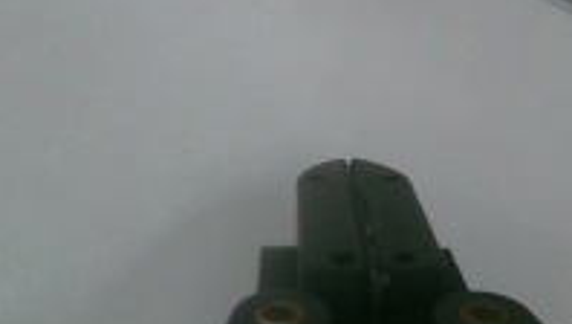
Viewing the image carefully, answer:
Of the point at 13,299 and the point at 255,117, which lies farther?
the point at 255,117

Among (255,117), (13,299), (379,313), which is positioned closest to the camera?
(379,313)

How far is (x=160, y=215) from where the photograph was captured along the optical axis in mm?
111

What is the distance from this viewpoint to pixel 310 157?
0.121 m

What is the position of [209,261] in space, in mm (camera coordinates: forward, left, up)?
(109, 13, -17)

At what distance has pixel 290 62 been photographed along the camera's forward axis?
0.423 ft

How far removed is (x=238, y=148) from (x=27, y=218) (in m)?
0.039

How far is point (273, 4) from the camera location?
134 mm

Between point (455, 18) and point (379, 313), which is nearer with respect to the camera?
point (379, 313)

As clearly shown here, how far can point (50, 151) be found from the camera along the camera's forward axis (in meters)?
0.112

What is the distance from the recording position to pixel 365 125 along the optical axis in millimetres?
126

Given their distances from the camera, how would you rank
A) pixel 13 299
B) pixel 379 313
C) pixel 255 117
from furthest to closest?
1. pixel 255 117
2. pixel 13 299
3. pixel 379 313

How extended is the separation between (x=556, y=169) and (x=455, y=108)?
2.4 cm

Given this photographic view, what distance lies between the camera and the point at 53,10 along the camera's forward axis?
0.124 m

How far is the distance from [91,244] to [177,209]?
0.052ft

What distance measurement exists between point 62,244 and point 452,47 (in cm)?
9.0

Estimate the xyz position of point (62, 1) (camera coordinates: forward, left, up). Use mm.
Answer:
(125, 45, 32)

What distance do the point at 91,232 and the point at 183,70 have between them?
0.037 m

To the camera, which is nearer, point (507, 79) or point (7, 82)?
point (7, 82)

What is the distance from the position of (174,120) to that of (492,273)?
66mm

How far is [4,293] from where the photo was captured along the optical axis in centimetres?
10.1

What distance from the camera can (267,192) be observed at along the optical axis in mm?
116

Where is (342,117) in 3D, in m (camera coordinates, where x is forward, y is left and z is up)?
(0.126, -0.011, 0.009)
